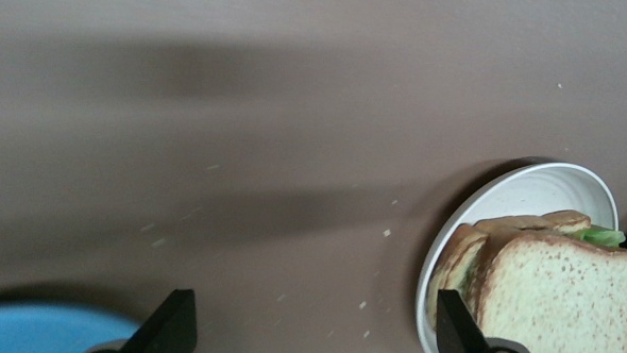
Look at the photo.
How do I get my jaws over to the blue plate @ [44, 335]? Need all three directions. (Unit: m) Answer: 0.157 m to the left, 0.050 m down, 0.059 m forward
